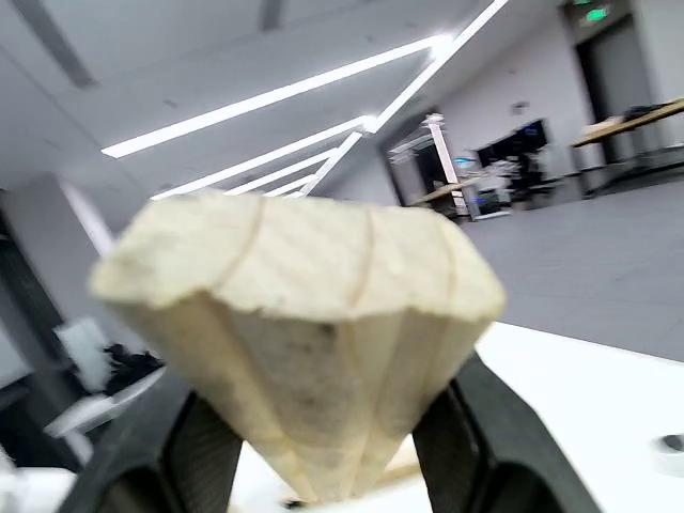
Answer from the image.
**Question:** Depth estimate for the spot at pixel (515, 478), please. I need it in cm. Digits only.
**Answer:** 5.3

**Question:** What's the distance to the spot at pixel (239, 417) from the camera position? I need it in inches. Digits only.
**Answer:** 2.5

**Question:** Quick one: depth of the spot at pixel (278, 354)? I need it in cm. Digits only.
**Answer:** 4.7

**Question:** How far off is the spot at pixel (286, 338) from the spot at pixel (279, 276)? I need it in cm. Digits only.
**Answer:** 0.9

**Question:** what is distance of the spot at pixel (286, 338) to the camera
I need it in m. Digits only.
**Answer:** 0.044

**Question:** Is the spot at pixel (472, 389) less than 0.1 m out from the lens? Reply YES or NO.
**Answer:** YES.

